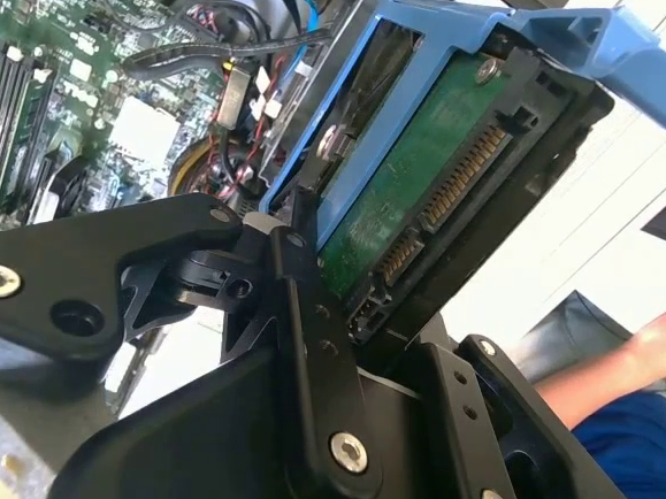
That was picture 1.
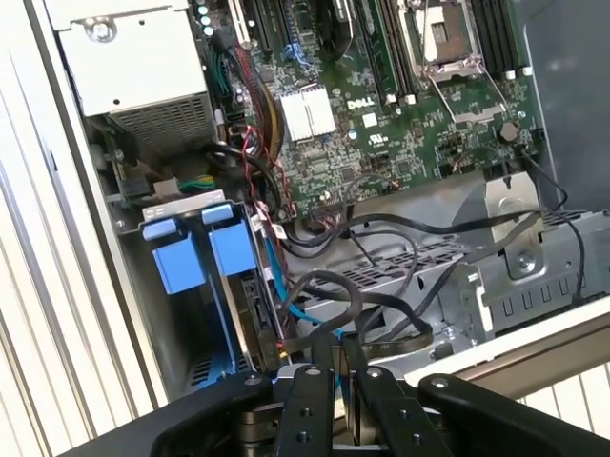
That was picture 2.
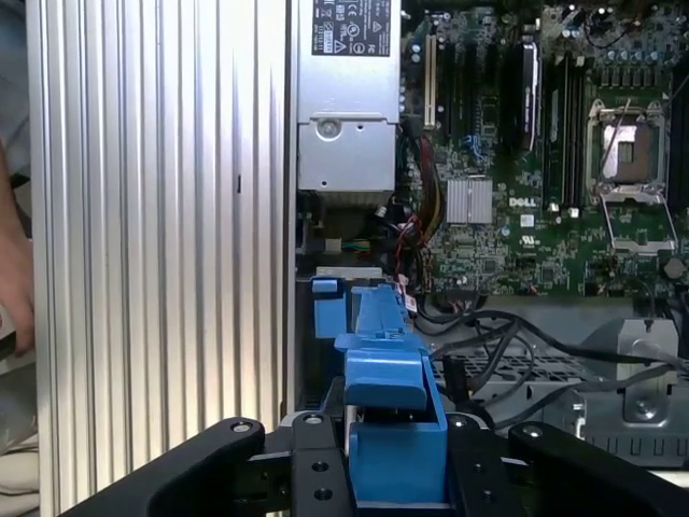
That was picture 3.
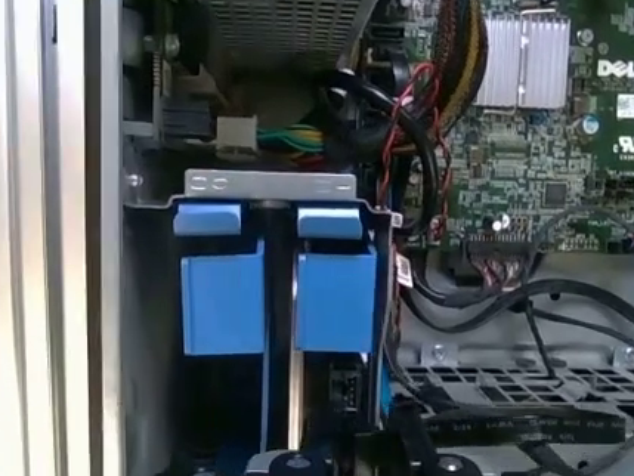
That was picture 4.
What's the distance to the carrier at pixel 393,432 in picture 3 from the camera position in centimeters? 10.1 cm
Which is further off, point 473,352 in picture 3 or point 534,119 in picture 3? point 473,352 in picture 3
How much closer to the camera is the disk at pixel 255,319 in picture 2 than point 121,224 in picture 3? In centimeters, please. 21.7 cm
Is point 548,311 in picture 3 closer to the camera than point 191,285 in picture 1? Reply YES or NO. NO
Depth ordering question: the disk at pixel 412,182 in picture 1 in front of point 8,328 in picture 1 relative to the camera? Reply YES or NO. NO
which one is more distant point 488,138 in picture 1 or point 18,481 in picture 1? point 488,138 in picture 1
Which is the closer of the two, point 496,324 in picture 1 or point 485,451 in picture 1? point 485,451 in picture 1
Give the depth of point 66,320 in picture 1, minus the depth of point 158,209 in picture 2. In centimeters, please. -13.7 cm
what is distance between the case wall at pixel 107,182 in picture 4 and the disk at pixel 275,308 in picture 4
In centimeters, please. 5.7 cm
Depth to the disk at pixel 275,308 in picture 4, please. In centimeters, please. 16.6 cm
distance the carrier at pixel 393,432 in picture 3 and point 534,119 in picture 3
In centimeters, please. 32.8 cm
